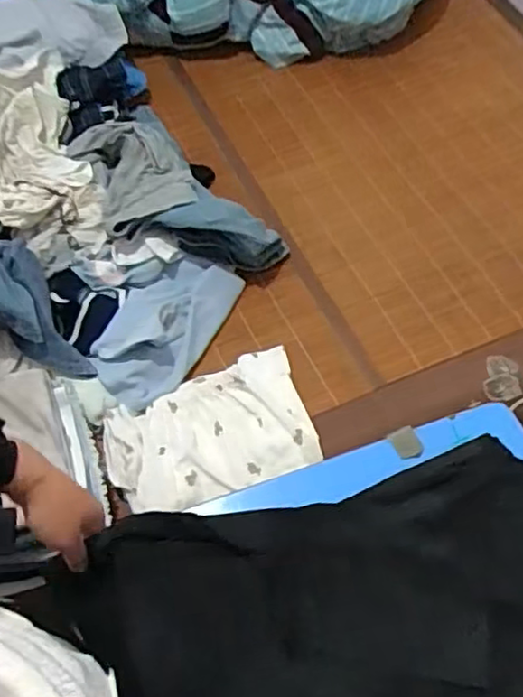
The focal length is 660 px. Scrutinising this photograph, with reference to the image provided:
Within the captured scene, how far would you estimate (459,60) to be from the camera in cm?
143.9

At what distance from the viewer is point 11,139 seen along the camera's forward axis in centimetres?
108.1

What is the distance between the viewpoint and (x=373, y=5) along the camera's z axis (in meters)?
1.33

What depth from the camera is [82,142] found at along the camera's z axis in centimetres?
113.6

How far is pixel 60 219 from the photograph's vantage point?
1065 millimetres

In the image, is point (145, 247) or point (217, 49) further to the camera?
point (217, 49)

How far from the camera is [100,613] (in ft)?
1.79

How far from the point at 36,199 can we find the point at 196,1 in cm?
55.4

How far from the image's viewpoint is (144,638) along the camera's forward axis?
0.54 m

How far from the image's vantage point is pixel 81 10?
1270mm

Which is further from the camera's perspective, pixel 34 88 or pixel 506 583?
pixel 34 88

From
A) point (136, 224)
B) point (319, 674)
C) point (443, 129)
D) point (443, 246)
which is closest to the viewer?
point (319, 674)

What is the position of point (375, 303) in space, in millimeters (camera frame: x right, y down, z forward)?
(190, -72, 1124)

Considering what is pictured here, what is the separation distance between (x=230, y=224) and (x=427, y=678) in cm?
71.5

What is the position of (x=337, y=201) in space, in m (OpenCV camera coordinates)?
(0.137, -0.265, 1.240)

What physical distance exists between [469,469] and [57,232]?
2.454ft

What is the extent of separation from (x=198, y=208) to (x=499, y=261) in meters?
0.53

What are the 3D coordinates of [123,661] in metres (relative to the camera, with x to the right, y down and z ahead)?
(-0.116, 0.263, 0.532)

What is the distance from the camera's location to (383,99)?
1.39 metres

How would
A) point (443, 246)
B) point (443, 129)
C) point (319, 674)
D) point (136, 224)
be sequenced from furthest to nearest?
1. point (443, 129)
2. point (443, 246)
3. point (136, 224)
4. point (319, 674)

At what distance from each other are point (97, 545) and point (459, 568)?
31.3 centimetres

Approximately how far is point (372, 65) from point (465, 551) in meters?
1.16

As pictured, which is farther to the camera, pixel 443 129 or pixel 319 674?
pixel 443 129
